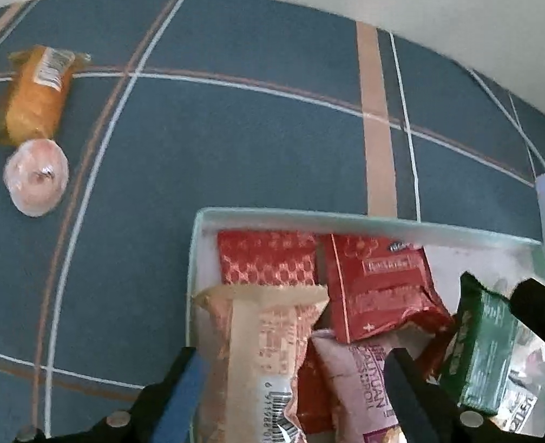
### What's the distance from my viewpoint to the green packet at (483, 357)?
Roughly 15.0 centimetres

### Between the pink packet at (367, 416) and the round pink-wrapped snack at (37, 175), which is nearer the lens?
The pink packet

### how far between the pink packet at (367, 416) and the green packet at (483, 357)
Roughly 7.7 centimetres

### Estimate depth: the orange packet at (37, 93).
Roughly 17.7 centimetres

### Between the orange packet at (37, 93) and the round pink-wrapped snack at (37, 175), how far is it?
Roughly 6.0 centimetres

